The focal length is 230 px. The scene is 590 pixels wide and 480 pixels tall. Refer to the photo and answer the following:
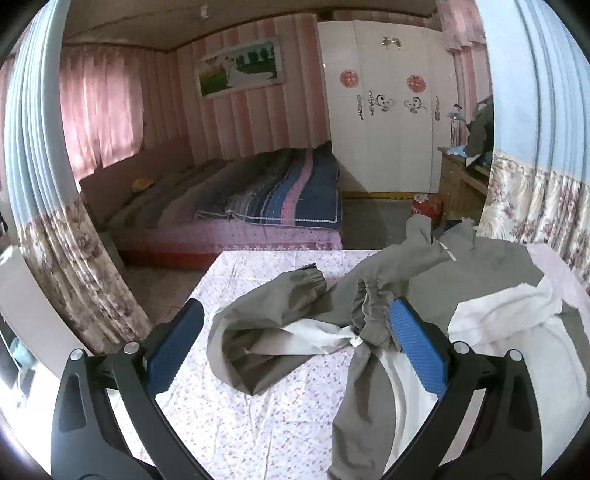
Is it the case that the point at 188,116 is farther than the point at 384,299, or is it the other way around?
the point at 188,116

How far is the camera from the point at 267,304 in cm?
30.3

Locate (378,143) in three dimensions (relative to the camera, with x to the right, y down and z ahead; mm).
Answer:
(895, -1007, 2209)

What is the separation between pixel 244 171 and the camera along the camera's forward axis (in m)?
2.099

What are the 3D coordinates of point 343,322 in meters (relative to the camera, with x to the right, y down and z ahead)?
(0.071, 0.126, 0.314)

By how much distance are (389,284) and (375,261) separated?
66mm

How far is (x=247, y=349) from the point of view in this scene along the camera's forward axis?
282 millimetres

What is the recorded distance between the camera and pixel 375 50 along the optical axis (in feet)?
5.496

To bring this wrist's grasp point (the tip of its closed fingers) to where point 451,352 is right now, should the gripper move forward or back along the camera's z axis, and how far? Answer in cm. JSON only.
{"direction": "back", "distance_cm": 7.0}

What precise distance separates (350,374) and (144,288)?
5.995ft

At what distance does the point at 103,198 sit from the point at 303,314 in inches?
93.15

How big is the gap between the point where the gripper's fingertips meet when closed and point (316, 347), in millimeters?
190

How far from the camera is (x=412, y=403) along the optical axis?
0.197m

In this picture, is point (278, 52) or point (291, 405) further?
point (278, 52)

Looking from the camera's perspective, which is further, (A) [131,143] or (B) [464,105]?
(A) [131,143]

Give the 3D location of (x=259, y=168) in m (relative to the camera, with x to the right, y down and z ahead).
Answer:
(-0.362, -0.677, 2.170)

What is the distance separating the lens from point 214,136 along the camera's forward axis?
2.965m

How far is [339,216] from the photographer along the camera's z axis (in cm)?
125.0

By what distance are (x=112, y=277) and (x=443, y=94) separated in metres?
3.241

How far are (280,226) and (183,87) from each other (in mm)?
2985

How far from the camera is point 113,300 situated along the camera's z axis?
87.5 centimetres

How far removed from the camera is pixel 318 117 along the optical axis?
2.670 metres

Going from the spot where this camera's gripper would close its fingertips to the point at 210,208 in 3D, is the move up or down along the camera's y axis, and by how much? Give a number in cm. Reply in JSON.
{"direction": "up", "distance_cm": 22.2}

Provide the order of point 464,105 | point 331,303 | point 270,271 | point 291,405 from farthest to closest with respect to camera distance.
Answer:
1. point 464,105
2. point 270,271
3. point 331,303
4. point 291,405

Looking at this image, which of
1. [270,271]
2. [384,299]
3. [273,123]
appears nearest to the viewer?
[384,299]

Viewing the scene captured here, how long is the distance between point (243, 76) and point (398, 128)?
2097 millimetres

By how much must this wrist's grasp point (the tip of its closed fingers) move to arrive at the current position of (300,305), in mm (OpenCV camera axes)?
(7, 63, 180)
